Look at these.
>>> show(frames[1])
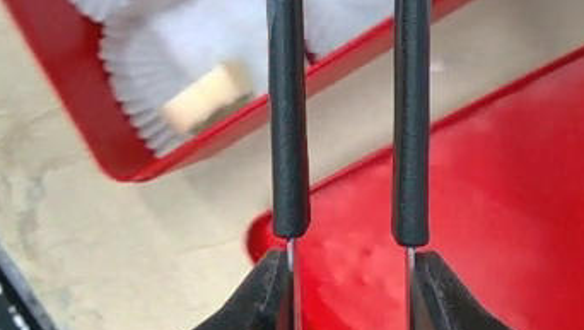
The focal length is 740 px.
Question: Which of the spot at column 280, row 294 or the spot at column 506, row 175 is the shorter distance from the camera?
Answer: That would be the spot at column 280, row 294.

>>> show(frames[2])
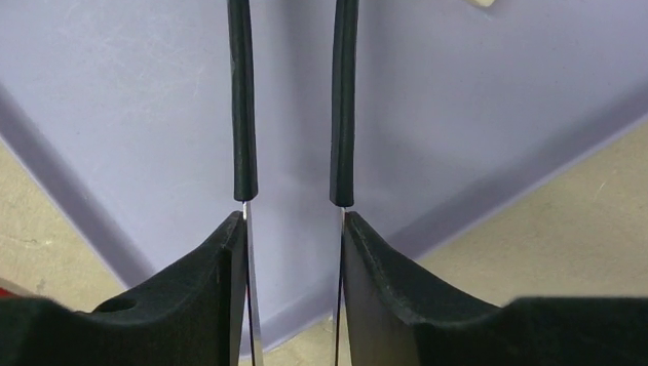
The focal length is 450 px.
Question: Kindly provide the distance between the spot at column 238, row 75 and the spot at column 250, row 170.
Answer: It's about 2.8 centimeters.

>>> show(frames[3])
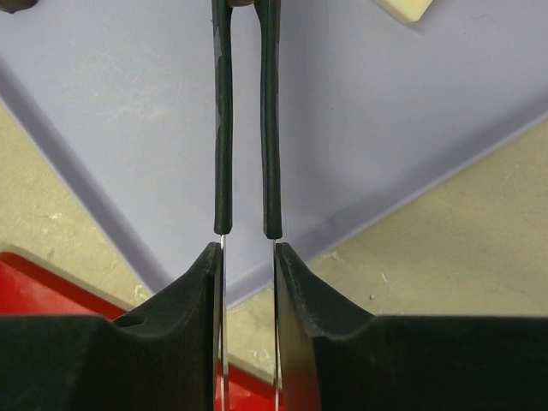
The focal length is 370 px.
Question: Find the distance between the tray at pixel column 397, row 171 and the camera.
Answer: Depth: 18.9 centimeters.

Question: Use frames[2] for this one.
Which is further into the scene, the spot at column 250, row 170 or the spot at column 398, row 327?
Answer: The more distant is the spot at column 250, row 170.

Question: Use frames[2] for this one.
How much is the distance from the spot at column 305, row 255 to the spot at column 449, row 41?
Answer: ~10.3 centimeters

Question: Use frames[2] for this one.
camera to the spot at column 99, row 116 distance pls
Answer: It's roughly 17.4 centimeters from the lens.

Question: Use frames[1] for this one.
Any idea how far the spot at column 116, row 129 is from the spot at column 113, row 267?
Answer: Just about 8.5 centimeters.

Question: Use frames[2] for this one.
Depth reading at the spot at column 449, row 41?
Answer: The depth is 16.9 centimeters.

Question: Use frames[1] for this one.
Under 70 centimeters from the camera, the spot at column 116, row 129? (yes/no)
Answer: Yes.

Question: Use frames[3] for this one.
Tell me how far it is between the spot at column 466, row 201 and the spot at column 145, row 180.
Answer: Somewhere around 16.5 centimeters.

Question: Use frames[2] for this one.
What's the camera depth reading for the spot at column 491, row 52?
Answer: About 17.1 centimeters.

